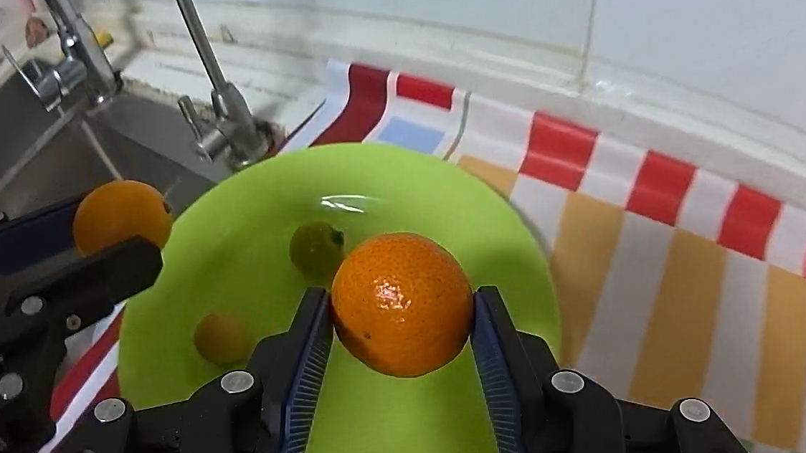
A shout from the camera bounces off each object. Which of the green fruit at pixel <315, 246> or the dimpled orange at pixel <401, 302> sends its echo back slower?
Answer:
the green fruit
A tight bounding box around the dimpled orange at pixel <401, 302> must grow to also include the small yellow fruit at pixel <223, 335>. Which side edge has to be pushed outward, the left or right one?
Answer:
left
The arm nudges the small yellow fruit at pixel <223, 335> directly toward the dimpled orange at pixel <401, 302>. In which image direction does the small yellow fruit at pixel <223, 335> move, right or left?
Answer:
right
